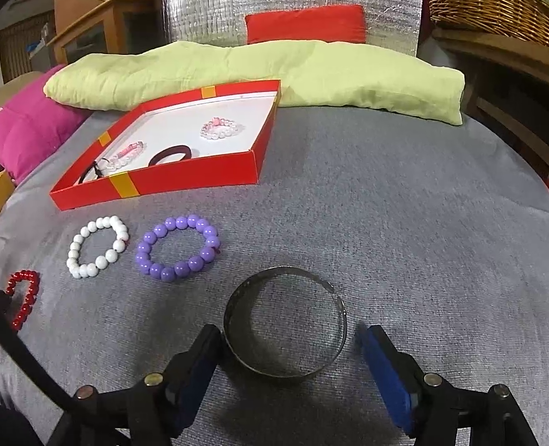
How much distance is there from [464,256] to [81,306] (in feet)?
0.90

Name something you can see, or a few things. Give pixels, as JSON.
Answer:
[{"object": "bangle", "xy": [285, 322]}]

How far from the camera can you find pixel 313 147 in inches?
10.16

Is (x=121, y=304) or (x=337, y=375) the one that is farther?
(x=121, y=304)

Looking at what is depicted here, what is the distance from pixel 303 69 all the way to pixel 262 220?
0.34 meters

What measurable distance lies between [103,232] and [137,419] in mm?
184

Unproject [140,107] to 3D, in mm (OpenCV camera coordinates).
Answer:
(-252, -225, 400)

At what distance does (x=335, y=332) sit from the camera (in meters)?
0.12

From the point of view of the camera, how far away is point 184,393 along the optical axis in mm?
63

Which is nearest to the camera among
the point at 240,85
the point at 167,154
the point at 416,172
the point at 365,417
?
the point at 365,417

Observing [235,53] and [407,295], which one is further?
[235,53]

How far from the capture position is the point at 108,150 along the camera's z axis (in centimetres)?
32.3

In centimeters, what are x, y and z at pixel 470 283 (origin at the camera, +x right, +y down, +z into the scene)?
(12.7, 3.5, 12.8)

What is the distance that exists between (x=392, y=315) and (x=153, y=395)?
4.61 inches

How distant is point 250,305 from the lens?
130 mm

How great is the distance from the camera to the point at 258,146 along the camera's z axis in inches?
8.05

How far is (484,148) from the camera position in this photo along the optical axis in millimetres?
294

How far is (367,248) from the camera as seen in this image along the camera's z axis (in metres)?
0.15
